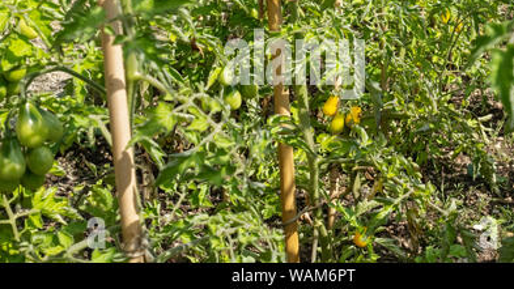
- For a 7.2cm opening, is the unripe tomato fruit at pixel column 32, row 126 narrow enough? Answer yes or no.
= yes
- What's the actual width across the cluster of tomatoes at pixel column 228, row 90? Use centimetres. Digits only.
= 8
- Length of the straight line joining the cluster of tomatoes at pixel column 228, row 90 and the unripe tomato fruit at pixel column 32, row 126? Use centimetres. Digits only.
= 35
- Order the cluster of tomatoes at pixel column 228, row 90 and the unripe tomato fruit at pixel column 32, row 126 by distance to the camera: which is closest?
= unripe tomato fruit
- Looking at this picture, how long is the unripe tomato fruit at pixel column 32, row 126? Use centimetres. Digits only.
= 5
